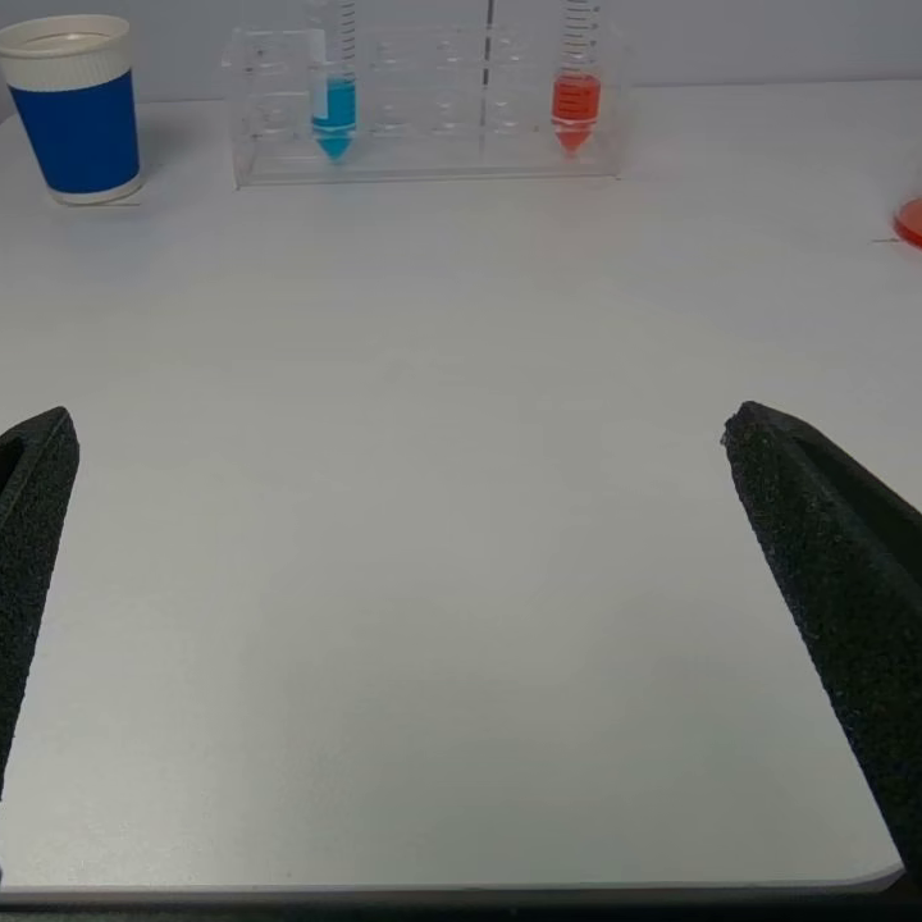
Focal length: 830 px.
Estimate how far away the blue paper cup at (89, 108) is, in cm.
47.3
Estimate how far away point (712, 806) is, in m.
0.22
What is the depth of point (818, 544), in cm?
9.8
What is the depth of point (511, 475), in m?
0.32
